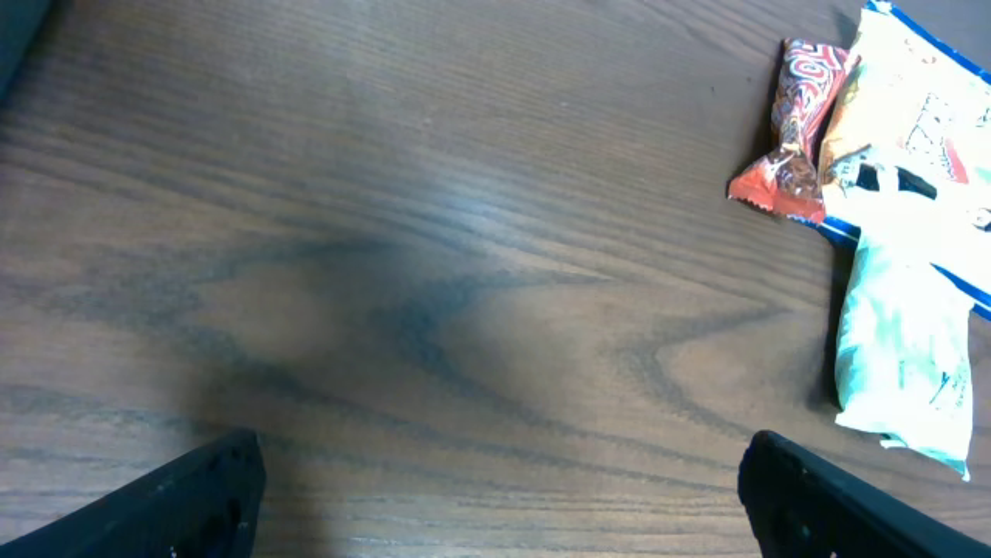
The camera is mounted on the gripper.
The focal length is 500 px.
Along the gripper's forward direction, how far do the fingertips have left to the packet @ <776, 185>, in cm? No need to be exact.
21 centimetres.
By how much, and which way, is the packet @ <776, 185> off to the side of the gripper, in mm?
158 millimetres to the right.
